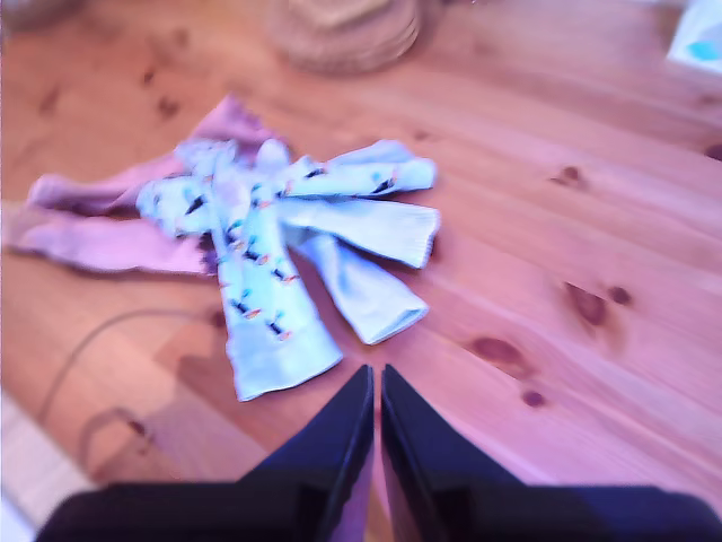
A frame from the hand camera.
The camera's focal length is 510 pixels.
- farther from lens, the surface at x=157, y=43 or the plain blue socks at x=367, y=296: the surface at x=157, y=43
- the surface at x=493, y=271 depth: 40.8 cm
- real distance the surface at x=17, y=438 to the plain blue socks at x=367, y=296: 27.4 cm
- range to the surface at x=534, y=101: 51.9 cm
